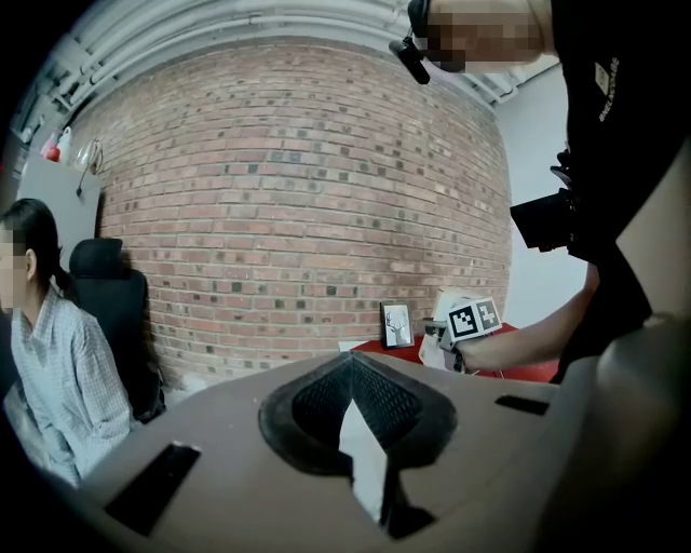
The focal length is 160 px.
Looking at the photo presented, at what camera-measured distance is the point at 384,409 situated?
0.067 m

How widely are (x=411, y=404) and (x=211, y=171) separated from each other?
858 mm

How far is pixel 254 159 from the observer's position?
1.695ft

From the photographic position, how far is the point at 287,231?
1.925ft

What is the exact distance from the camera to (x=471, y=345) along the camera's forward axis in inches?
10.00

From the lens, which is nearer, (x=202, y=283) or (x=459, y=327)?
(x=459, y=327)

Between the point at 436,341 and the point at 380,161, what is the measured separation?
724 millimetres

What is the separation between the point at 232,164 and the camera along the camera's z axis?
49.9cm

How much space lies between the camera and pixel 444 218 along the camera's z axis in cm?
73.5

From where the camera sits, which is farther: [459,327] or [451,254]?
[451,254]

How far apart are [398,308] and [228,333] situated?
2.467 feet

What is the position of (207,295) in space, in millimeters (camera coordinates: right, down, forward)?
(-566, 91, 539)

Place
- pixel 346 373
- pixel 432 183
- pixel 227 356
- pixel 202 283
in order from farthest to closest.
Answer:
pixel 432 183 > pixel 227 356 > pixel 202 283 > pixel 346 373

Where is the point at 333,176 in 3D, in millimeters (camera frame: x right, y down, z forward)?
(-57, -388, 597)

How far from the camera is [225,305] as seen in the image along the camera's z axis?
0.561 m

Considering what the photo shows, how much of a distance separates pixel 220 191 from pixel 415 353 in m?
1.032

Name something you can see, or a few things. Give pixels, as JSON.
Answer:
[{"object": "kettle", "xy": [445, 310]}]

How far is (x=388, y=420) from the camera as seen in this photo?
6.3 centimetres
